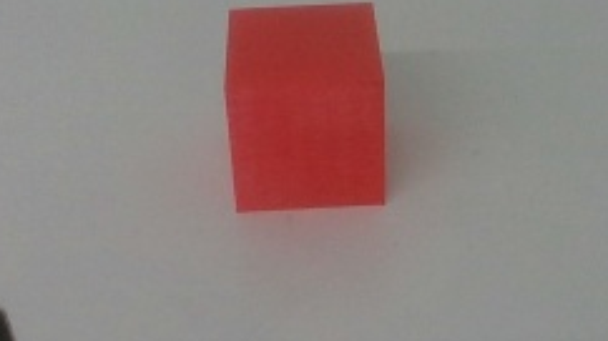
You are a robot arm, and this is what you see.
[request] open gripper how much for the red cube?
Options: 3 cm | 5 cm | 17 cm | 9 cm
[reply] 5 cm
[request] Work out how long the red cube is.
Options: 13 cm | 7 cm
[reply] 7 cm
